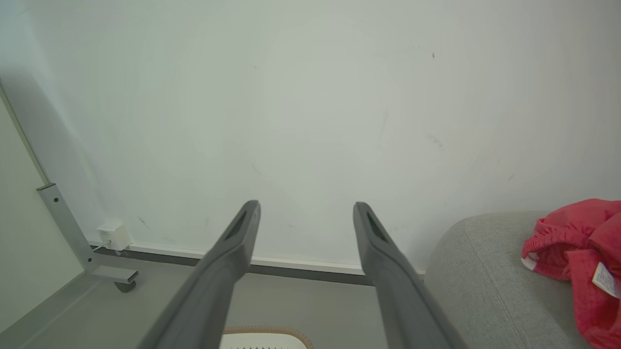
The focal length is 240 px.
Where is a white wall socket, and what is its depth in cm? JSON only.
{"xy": [113, 231], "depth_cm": 76.8}
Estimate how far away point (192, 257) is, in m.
0.776
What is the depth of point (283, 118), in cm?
53.2
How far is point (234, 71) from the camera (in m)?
0.512
